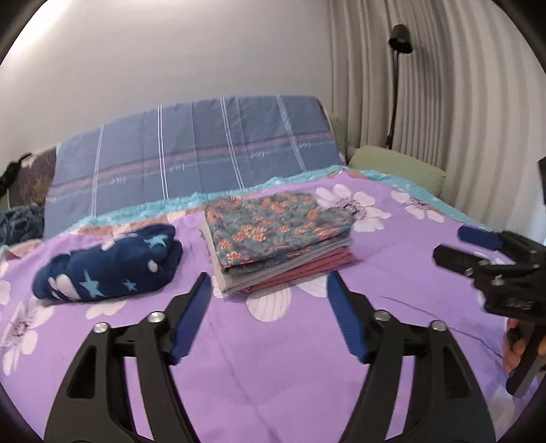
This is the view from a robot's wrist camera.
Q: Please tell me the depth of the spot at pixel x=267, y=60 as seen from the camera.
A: around 39.6 in
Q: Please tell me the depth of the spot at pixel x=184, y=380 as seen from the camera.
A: around 6.4 in
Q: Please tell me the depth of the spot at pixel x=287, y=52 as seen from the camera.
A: around 40.5 in
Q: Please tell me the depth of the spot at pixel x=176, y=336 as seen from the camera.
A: around 2.6 in
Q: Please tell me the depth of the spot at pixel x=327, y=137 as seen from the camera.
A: around 41.3 in
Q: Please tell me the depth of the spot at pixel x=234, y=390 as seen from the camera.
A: around 6.2 in
